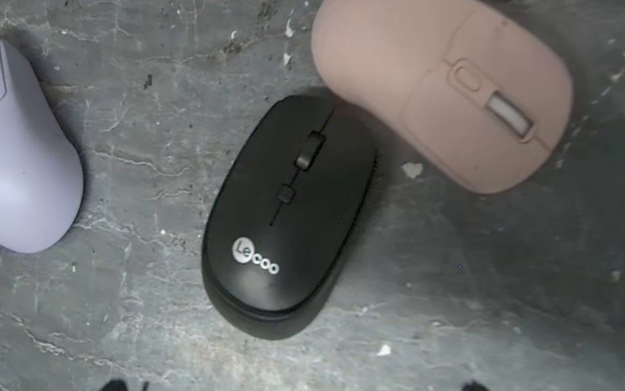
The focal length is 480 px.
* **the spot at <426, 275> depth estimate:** 0.21 m
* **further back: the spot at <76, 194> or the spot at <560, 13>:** The spot at <76, 194>
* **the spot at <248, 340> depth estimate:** 0.22 m
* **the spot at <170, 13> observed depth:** 0.23 m
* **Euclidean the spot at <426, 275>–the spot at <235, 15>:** 0.14 m
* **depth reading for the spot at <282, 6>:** 0.22 m
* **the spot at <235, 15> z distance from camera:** 0.23 m
